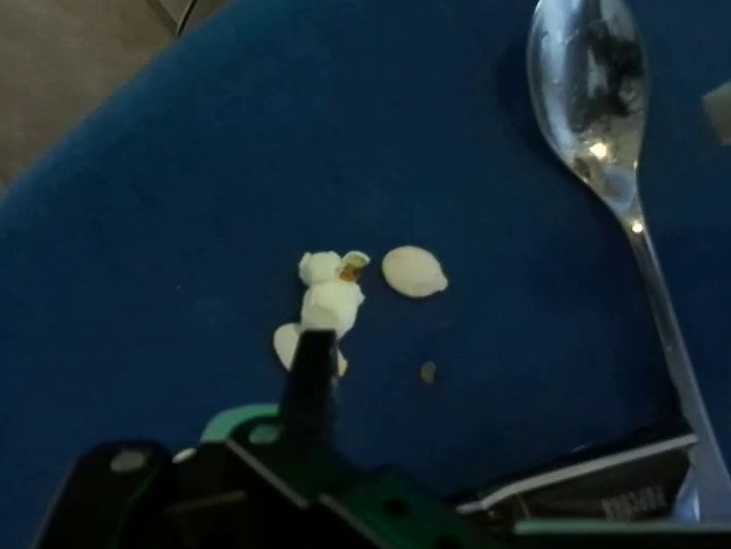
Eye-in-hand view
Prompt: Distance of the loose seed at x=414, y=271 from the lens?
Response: approximately 8.1 inches

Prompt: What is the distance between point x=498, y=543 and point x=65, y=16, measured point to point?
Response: approximately 45.2 inches

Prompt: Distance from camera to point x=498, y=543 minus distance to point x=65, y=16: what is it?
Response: approximately -39.0 inches

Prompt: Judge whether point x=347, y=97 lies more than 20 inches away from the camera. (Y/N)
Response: N

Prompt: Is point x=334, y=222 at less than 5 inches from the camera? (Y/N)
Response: N

